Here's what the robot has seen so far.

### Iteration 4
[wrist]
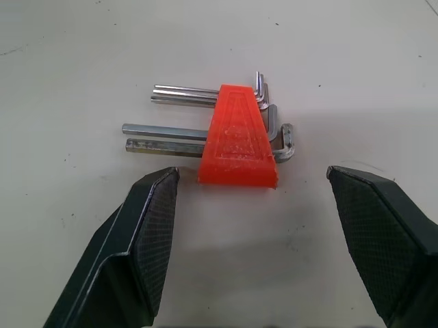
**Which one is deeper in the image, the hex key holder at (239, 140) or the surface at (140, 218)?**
The hex key holder at (239, 140).


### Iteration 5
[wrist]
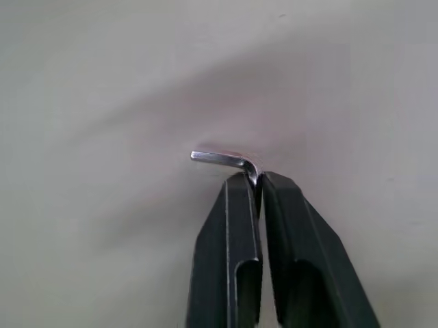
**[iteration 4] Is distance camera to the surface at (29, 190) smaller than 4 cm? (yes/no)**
No.

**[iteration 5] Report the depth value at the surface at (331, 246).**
6.3 cm.

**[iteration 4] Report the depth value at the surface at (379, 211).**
6.9 cm.

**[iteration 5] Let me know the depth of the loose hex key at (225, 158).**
10.6 cm.

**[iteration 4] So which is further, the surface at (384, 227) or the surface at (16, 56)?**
The surface at (16, 56).

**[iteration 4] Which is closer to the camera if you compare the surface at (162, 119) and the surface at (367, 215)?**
The surface at (367, 215).

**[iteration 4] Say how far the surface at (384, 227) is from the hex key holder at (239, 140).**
5.4 cm.

